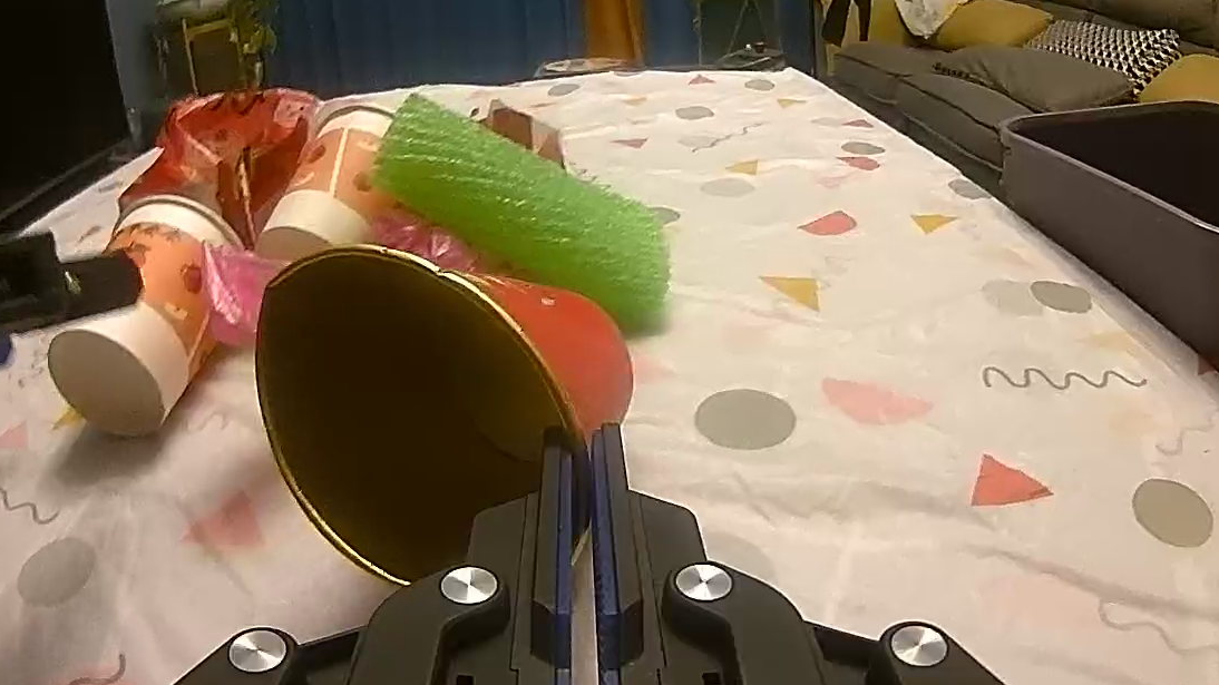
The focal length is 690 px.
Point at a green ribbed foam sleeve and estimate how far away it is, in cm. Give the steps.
Pixel: (567, 231)
Endpoints: (387, 132), (666, 286)
Size in the image = √((666 - 387)² + (286 - 132)²) = 319 px
Actual size ≈ 11.9 cm
Depth = focal length × actual size / size in the image = 690 × 11.9 / 319 = 25.7 cm
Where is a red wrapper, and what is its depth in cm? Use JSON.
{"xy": [233, 149], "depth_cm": 29.4}
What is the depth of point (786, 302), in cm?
27.1
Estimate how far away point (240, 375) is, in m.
0.251
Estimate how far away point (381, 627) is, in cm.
7.0
